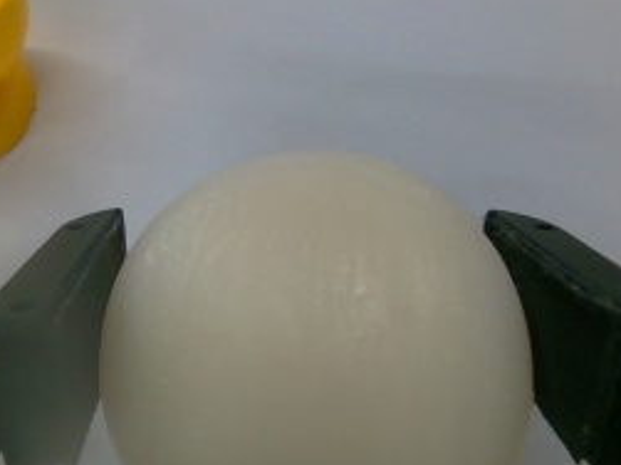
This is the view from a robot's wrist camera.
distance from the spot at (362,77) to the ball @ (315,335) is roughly 14.3 centimetres
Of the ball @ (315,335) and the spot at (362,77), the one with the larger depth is the spot at (362,77).
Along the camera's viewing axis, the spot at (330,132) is 18.2 centimetres out.
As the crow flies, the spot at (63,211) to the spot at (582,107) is 17.5 centimetres.
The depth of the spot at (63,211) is 17.0 centimetres.
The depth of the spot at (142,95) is 19.1 centimetres.
